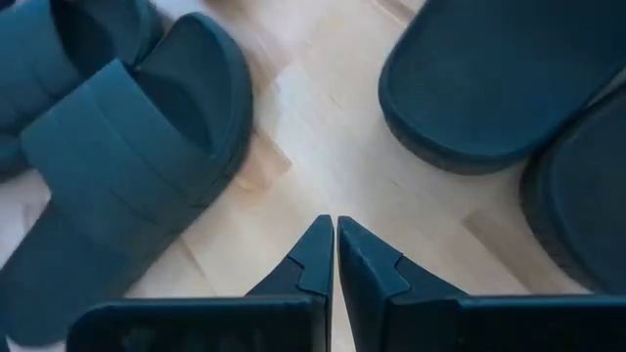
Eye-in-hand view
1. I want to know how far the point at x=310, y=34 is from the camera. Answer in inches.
approx. 7.5 inches
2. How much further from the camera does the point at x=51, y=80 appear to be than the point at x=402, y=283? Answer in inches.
approx. 6.2 inches
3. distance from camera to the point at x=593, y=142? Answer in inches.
approx. 4.5 inches
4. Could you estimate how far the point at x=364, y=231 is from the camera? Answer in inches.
approx. 3.6 inches
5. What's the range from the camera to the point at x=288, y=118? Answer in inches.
approx. 7.5 inches
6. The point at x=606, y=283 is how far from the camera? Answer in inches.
approx. 4.3 inches
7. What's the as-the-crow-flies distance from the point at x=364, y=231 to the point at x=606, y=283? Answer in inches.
approx. 3.6 inches
